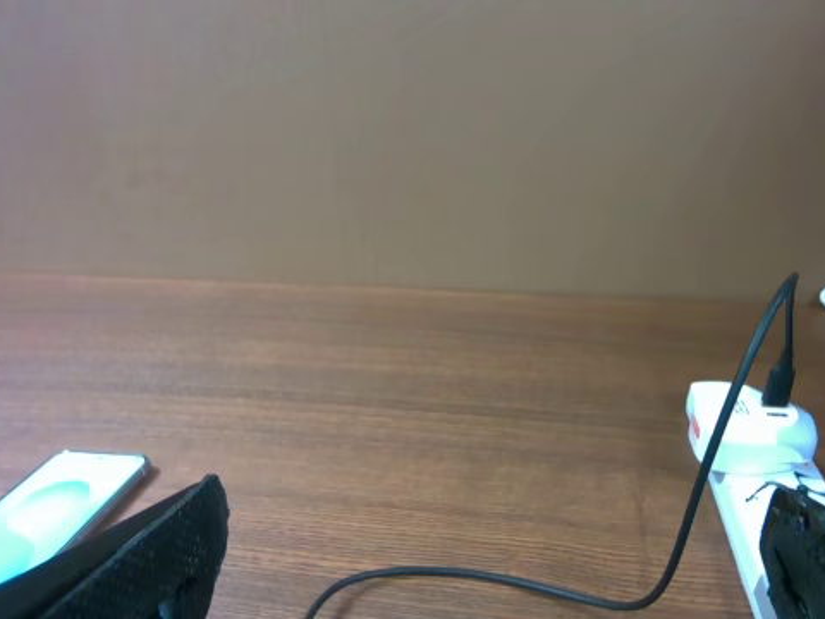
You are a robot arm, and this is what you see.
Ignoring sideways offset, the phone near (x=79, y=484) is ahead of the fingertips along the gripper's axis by 7.7 inches.
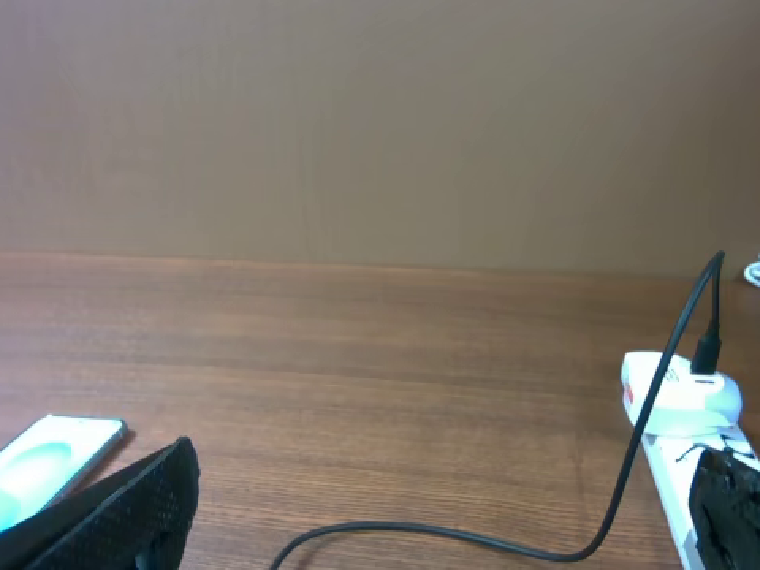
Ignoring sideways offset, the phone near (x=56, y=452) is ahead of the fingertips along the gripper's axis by 7.5 inches.
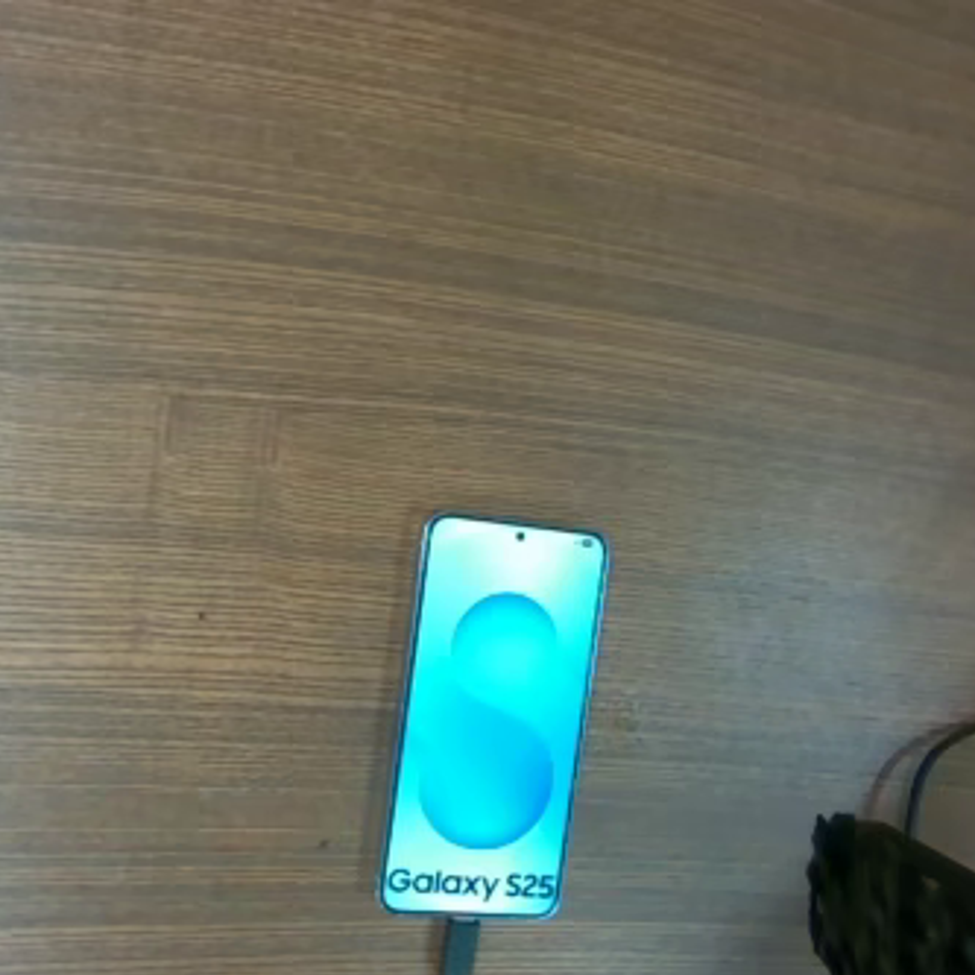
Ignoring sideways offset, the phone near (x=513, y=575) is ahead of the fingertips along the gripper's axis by 9.1 inches.
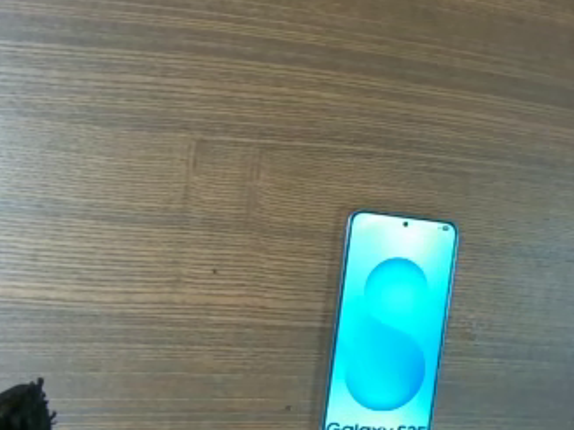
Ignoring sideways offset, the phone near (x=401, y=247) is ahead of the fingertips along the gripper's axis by 9.1 inches.
